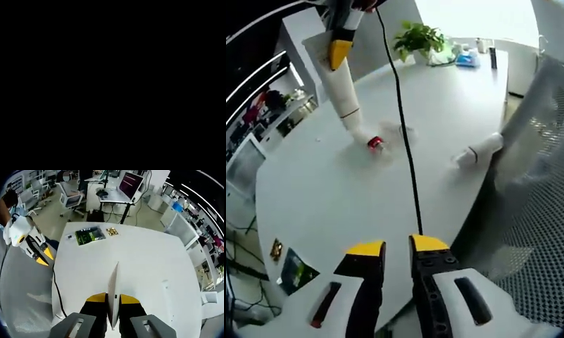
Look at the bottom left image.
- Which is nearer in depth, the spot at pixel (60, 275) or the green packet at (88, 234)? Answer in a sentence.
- The spot at pixel (60, 275) is in front.
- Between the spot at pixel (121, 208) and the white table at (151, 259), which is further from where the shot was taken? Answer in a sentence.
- I'd go with the spot at pixel (121, 208).
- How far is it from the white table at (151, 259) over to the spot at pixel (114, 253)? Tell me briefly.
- ~9 in
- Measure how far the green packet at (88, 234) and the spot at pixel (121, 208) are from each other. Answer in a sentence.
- They're about 70 in apart.
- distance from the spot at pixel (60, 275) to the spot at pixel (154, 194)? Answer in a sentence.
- I get 158 in.
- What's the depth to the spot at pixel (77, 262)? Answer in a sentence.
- The camera is 14 in from the spot at pixel (77, 262).
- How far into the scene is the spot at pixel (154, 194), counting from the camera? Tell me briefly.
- Maybe 101 in.
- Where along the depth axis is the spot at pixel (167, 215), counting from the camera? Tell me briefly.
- About 85 in.
